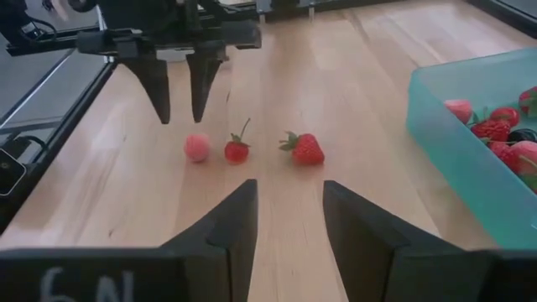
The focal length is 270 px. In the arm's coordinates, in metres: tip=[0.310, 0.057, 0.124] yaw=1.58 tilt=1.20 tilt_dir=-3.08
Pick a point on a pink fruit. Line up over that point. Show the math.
Pink fruit: at (459, 106)
Spot straight below the gripper: below the picture
Offset right in the picture ≈ 0.184 m
Offset up in the picture ≈ 0.180 m
Picture right, in the arm's axes = (cos(yaw), sin(yaw)) = (cos(1.58), sin(1.58)) = (-0.009, 1.000)
Picture up, in the arm's axes = (-sin(yaw), cos(yaw)) = (-1.000, -0.009)
Move = offset right * picture right + offset up * picture up = 0.184 * (-0.009, 1.000) + 0.180 * (-1.000, -0.009) = (-0.182, 0.182) m
New position = tip + move = (0.310, 0.057) + (-0.182, 0.182) = (0.128, 0.239) m
Length of the move = sqrt((-0.182)^2 + 0.182^2) = 0.257 m
Lined up before moving (within 0.02 m)? 0.257 >= 0.02, so no
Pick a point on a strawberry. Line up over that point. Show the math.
Strawberry: at (308, 155)
Spot straight below the gripper: below the picture
Offset right in the picture ≈ 0.015 m
Offset up in the picture ≈ 0.138 m
Picture right, in the arm's axes = (cos(yaw), sin(yaw)) = (cos(1.58), sin(1.58)) = (-0.009, 1.000)
Picture up, in the arm's axes = (-sin(yaw), cos(yaw)) = (-1.000, -0.009)
Move = offset right * picture right + offset up * picture up = 0.015 * (-0.009, 1.000) + 0.138 * (-1.000, -0.009) = (-0.138, 0.014) m
New position = tip + move = (0.310, 0.057) + (-0.138, 0.014) = (0.172, 0.071) m
Length of the move = sqrt((-0.138)^2 + 0.014^2) = 0.139 m
Lined up before moving (within 0.02 m)? 0.139 >= 0.02, so no
